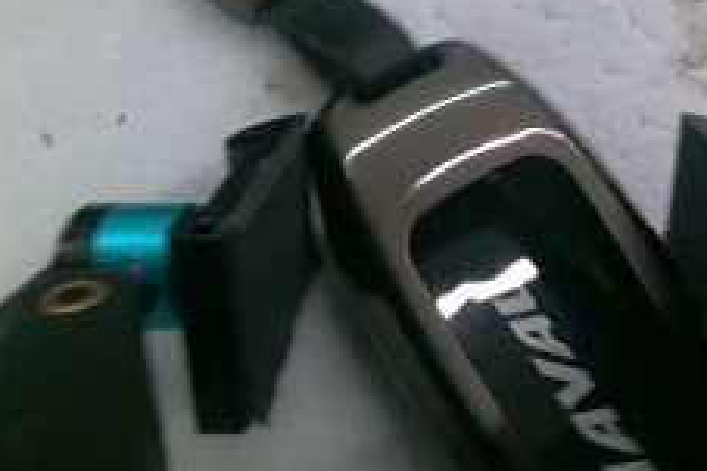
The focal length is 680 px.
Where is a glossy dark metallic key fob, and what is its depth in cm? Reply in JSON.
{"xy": [537, 322], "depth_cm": 8.2}
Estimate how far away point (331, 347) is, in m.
0.103
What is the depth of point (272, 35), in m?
0.120
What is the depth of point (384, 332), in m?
0.084
